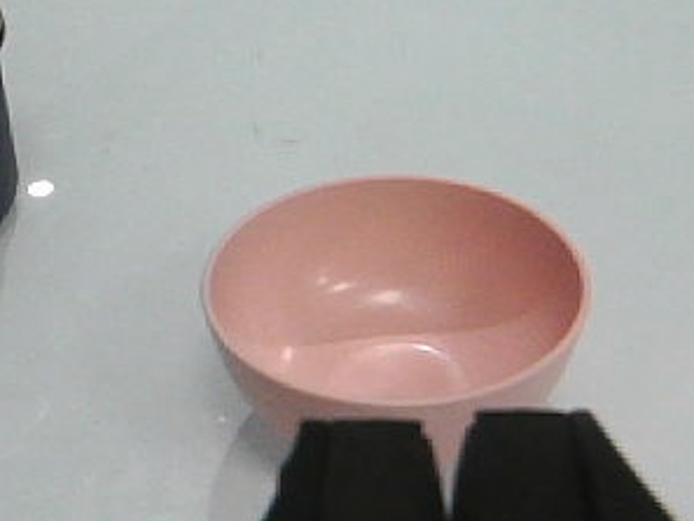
How far away from the viewer does the point at (78, 283) sit? Roughly is fine. Say it as you would aloud. -> Twenty inches.
As seen in the photo, which lies farther from the camera: the point at (127, 129) or the point at (209, 290)? -> The point at (127, 129).
The point at (57, 344) vs the point at (403, 117), which is nearer the lens? -> The point at (57, 344).
Looking at this photo, what's the depth of the point at (12, 454)? Roughly is fine. Say it as you would aloud. -> Sixteen inches.
Estimate the distance that separates the point at (127, 129) and the point at (78, 283). Roughly is fine. Say it as you would aloud. -> Five inches.
Give me the direct distance from the point at (209, 290) to the point at (40, 246). Roughly is fine. Say it as you would aloud. -> Six inches.
Estimate the distance from the camera to the point at (40, 246). Roughly is fine. Say it as you would aloud. -> Twenty-one inches.
